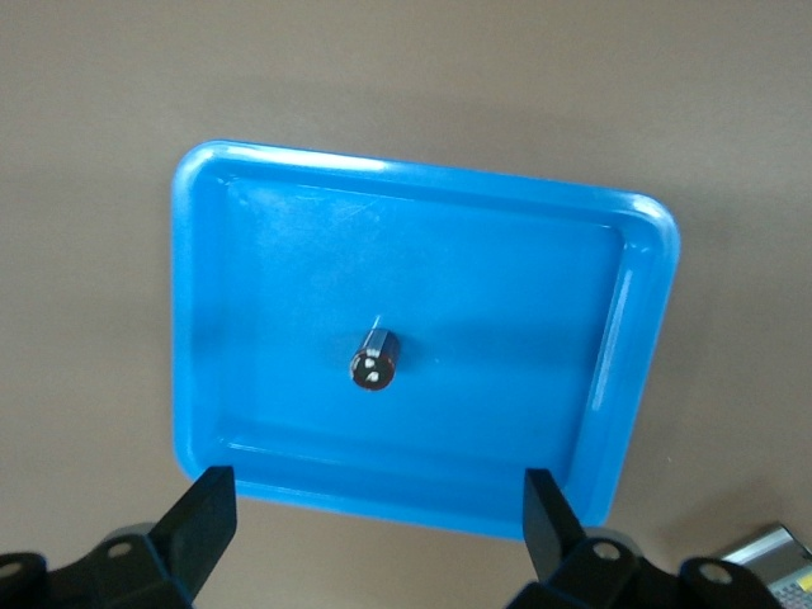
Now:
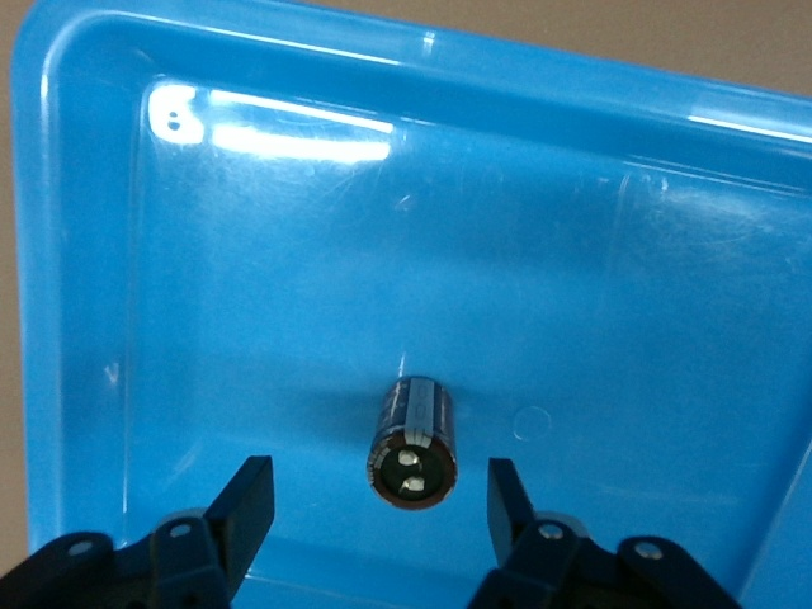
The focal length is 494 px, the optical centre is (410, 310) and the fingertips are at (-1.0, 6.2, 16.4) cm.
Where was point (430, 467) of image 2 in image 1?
[380, 367]
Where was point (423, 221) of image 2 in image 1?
[378, 246]
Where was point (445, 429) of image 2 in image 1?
[390, 350]
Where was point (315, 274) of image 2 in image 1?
[321, 276]
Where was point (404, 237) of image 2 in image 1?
[368, 255]
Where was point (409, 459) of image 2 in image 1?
[370, 363]
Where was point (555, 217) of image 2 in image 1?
[453, 240]
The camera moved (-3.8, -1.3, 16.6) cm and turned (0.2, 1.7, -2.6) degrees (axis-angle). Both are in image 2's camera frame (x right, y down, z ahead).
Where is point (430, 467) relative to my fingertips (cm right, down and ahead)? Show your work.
Match in image 1: (380, 367)
Lens distortion: small
Without the rotation = (380, 367) rotated by (-0.2, -1.7, 2.6) degrees = (363, 367)
Parallax in y = 367 − 467 = -100 px
Pixels from centre = 367 − 310 = 57 px
Depth = (focal length × move down − pixels from centre × move ahead) ÷ parallax = (494 × (-1.3) − 57 × 16.6) ÷ (-100) = (-642.2 − 946.2) ÷ (-100) = -1588.4 ÷ (-100) = 15.9 cm
Right of the camera = (x − centre x) × depth ÷ focal length = (430 − 410) × 15.9 ÷ 494 = 0.6 cm
Down from the camera = (y − centre y) × depth ÷ focal length = (467 − 310) × 15.9 ÷ 494 = 5.1 cm
Offset = (right, down, depth) − fingertips = (0.6, 5.1, 15.9) − (-1.0, 6.2, 16.4) = (1.6, -1.1, -0.5) cm
Is that point where the fingertips would close? maybe
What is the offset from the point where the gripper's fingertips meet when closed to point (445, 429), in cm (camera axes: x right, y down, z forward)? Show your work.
Match in image 1: (390, 350)
Lens distortion: small
Without the rotation = (390, 350) rotated by (-0.2, -1.7, 2.6) degrees = (373, 351)
Parallax in y = 351 − 429 = -78 px
Pixels from centre = 351 − 310 = 41 px
Depth = (focal length × move down − pixels from centre × move ahead) ÷ parallax = (494 × (-1.3) − 41 × 16.6) ÷ (-78) = (-642.2 − 680.6) ÷ (-78) = -1322.8 ÷ (-78) = 17.0 cm
Right of the camera = (x − centre x) × depth ÷ focal length = (445 − 410) × 17.0 ÷ 494 = 1.2 cm
Down from the camera = (y − centre y) × depth ÷ focal length = (429 − 310) × 17.0 ÷ 494 = 4.1 cm
Offset = (right, down, depth) − fingertips = (1.2, 4.1, 17.0) − (-1.0, 6.2, 16.4) = (2.2, -2.1, 0.6) cm
Is that point where the fingertips would close? no
